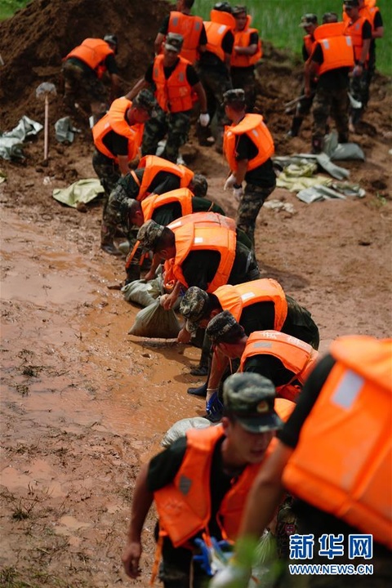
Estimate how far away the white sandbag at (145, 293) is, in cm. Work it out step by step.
Edge pixels: (124, 298), (163, 287)
True size ≈ 37.5 cm
Size in pixels = √((163 − 124)² + (298 − 287)²) = 41 px
Focal length ≈ 1630 px
Distance = focal length × true size / size in pixels = 1630 × 37.5 / 41 = 1490.9 cm
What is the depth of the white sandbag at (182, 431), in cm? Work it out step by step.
Edge pixels: (161, 444), (210, 421)
True size ≈ 34.3 cm
Size in pixels = √((210 − 161)² + (444 − 421)²) = 54 px
Distance = focal length × true size / size in pixels = 1630 × 34.3 / 54 = 1035.4 cm
